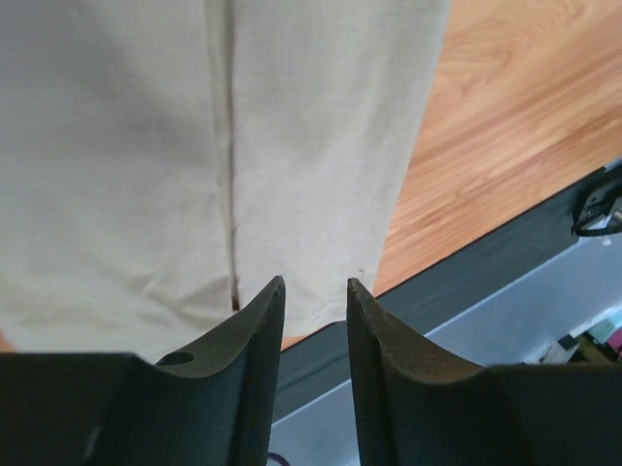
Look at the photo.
Q1. How far does the TCP still need to travel forward to reach the level of the cloth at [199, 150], in cm? Format: JSON
A1. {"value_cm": 5.9}

Q2. Must the jaws be moved left so they line up with the cloth? Format: JSON
A2. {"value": true}

